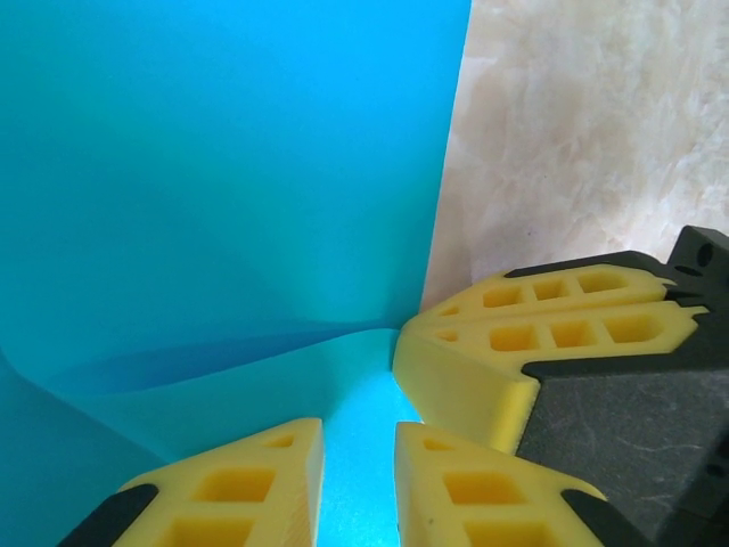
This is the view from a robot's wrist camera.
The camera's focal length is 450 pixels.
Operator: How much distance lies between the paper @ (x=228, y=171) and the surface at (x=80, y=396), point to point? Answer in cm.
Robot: 4.6
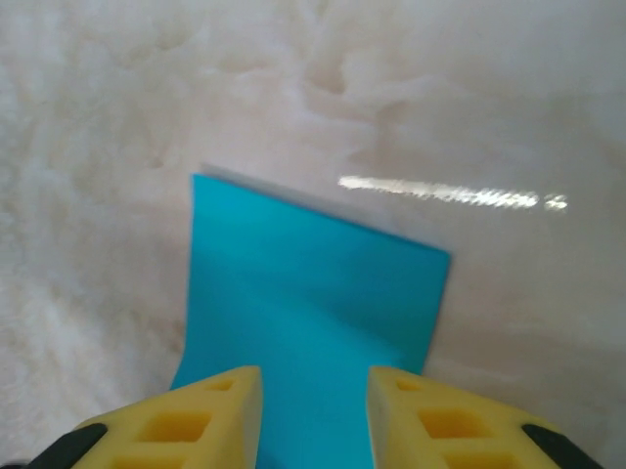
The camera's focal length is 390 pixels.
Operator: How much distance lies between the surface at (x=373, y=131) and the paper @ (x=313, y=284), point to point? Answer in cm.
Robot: 4.6
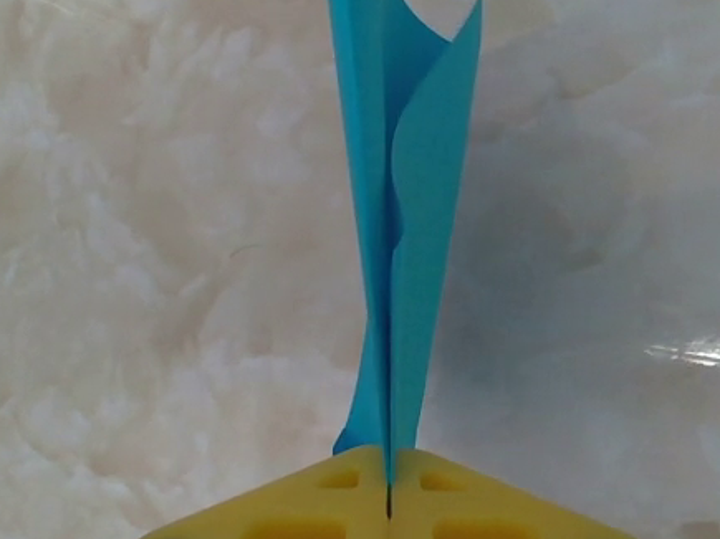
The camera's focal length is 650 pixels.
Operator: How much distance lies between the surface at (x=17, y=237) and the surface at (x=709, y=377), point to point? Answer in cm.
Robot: 28.5
